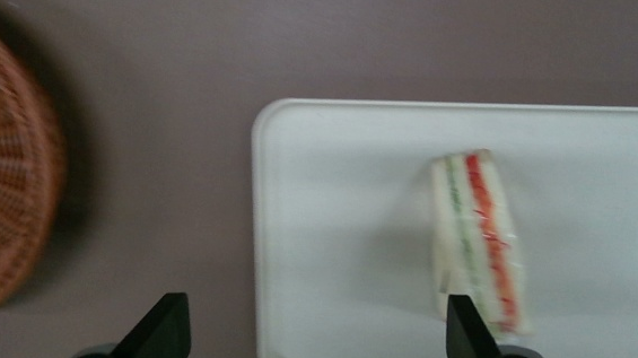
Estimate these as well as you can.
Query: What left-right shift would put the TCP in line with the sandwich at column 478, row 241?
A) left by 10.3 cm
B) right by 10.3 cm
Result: B
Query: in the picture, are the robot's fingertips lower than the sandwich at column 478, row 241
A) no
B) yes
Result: B
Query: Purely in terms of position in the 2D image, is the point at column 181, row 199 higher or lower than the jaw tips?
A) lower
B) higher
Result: B
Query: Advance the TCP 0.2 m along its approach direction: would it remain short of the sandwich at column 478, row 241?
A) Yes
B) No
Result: B
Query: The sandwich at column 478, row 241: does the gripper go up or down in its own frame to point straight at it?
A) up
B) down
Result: B
